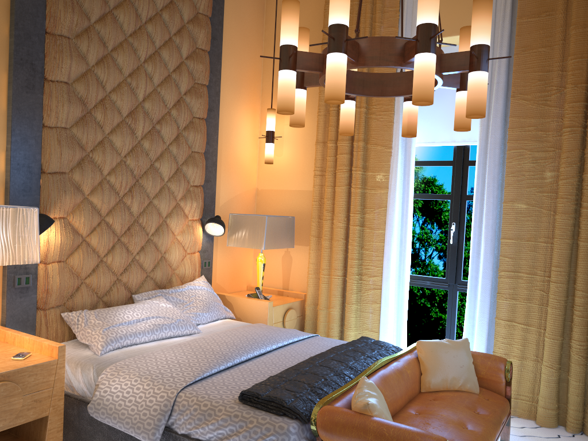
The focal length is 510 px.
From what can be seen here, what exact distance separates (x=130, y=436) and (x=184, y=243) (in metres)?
1.91

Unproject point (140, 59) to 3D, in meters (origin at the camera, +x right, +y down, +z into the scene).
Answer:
(-1.15, -1.29, 3.83)

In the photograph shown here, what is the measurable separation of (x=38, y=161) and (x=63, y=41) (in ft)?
2.59

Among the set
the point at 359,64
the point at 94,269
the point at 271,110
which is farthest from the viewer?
the point at 271,110

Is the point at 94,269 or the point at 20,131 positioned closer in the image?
the point at 20,131

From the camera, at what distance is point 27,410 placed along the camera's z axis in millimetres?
2581

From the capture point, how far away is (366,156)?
177 inches

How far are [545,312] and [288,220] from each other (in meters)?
2.24

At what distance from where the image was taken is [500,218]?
157 inches

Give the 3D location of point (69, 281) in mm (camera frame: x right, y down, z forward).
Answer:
(-1498, 333, 3402)

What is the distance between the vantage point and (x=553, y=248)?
3.69 meters

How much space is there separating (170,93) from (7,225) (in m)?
1.91

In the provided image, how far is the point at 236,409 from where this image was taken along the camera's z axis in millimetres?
2420

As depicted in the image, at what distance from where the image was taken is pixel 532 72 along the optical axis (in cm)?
379

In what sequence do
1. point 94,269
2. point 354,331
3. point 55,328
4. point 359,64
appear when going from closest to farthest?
point 359,64, point 55,328, point 94,269, point 354,331

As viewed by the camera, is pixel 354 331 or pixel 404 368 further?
pixel 354 331

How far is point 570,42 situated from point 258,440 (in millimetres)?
3390

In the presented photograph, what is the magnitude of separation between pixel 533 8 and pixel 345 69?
8.09ft

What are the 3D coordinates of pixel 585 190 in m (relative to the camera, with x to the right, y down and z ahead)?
(2.04, -0.28, 3.56)

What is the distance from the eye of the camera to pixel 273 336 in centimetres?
354

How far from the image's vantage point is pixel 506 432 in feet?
10.6

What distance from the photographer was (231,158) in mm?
4921

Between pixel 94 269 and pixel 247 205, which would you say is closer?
pixel 94 269
